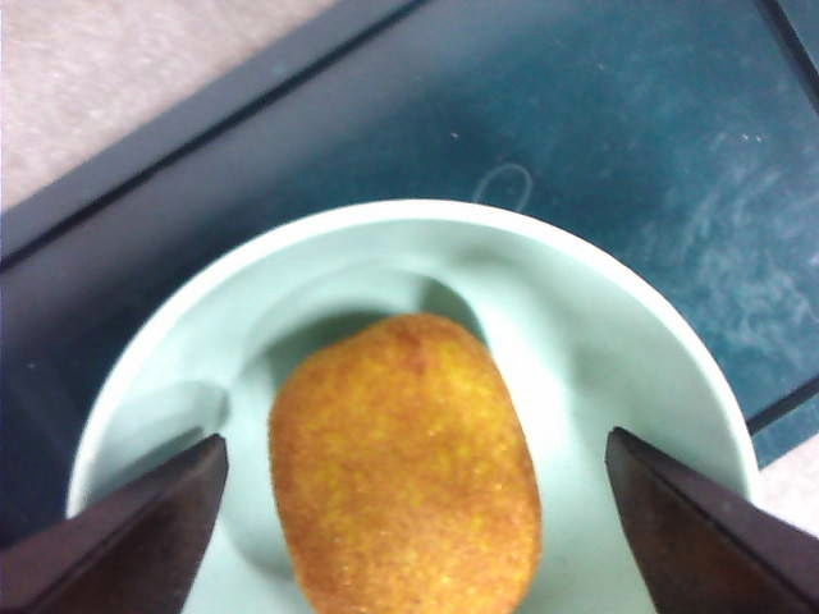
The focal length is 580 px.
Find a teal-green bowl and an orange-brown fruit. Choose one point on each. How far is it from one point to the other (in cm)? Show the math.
Teal-green bowl: at (614, 347), depth ≈ 12.4 cm
Orange-brown fruit: at (403, 475), depth ≈ 10.9 cm
Difference in the image plane ≈ 5.0 cm
Depth difference = 12.4 − 10.9 = 1.5 cm
Straight-line distance = √(difference in the image plane² + depth difference²) = √(5.0² + 1.5²) = 5.2 cm
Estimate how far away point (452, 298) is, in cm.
14.3
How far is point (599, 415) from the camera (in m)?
0.14
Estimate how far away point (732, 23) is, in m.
0.16
